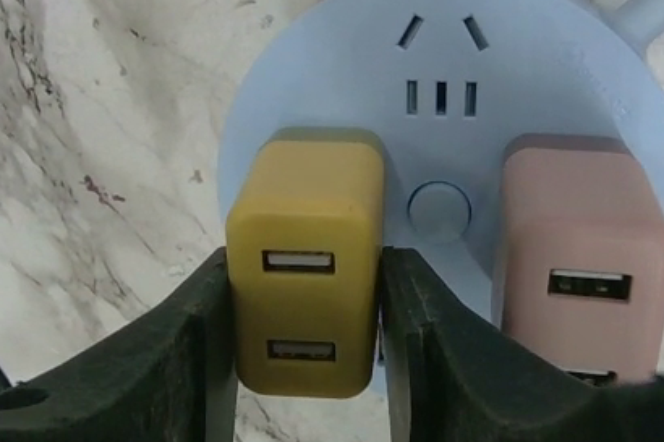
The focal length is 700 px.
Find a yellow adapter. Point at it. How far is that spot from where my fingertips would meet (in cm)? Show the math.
Where the fingertips would meet: pixel (316, 260), depth ~ 14.9 cm
Yellow adapter: pixel (302, 232), depth ~ 11.8 cm
Forward = object depth - fingertip depth = 11.8 - 14.9 = -3.1 cm
Right of the fingertips ~ -0.1 cm
Down from the fingertips ~ -0.8 cm
Distance = sqrt(forward**2 + right**2 + down**2) = sqrt((-3.1)**2 + (-0.1)**2 + (-0.8)**2) = 3.2 cm
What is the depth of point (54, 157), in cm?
21.3
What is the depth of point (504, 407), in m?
0.068
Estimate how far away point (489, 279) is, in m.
0.147
